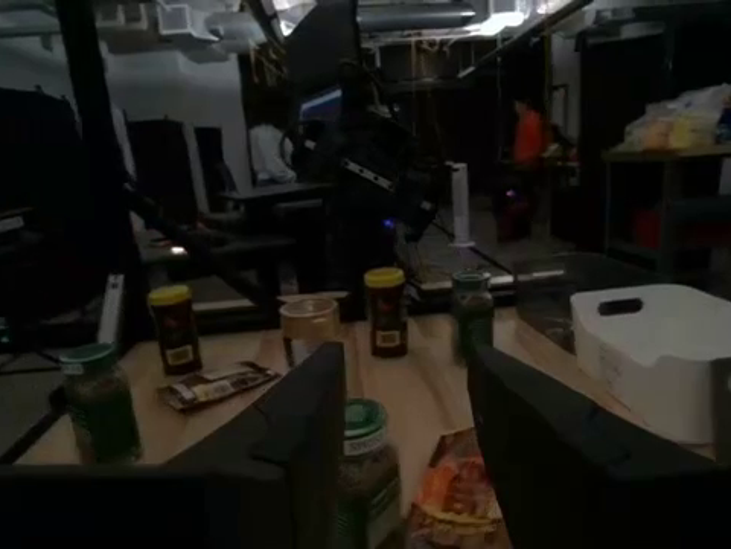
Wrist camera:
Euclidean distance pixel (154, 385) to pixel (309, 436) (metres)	0.57
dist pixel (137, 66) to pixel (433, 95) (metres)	2.49
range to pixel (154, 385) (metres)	0.57
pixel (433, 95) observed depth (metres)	4.45
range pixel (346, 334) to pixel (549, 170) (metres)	3.86
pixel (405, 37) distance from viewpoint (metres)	4.38
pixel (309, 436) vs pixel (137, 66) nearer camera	pixel (309, 436)
